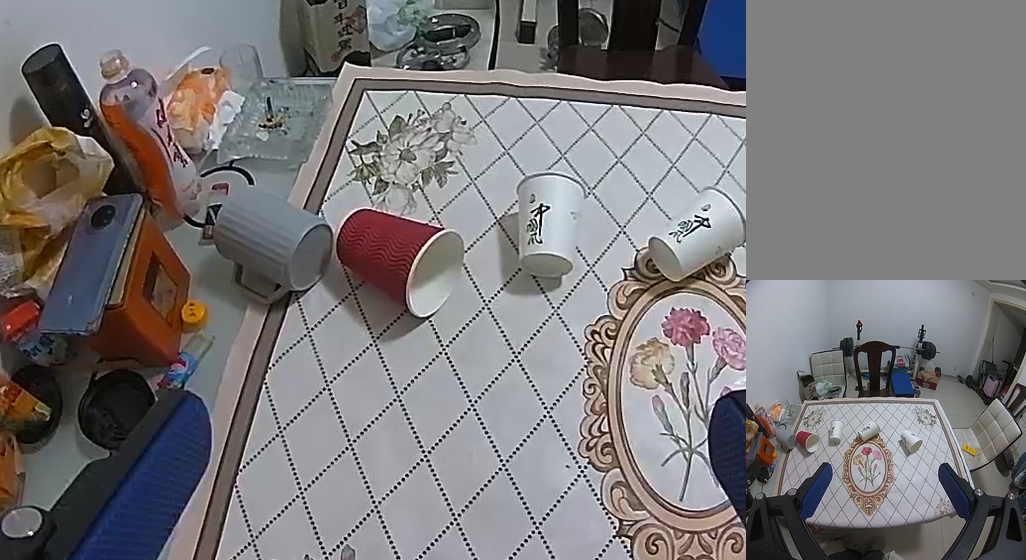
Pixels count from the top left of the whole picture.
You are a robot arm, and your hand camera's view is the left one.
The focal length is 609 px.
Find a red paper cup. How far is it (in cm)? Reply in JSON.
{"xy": [399, 258], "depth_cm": 53.5}
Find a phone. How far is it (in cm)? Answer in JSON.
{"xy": [93, 267], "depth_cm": 48.2}
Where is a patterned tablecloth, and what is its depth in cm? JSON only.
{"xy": [432, 435], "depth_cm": 50.4}
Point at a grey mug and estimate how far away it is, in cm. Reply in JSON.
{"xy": [267, 242], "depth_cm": 56.1}
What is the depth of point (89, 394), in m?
0.515
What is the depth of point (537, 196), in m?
0.591
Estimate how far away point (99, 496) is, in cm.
7.8
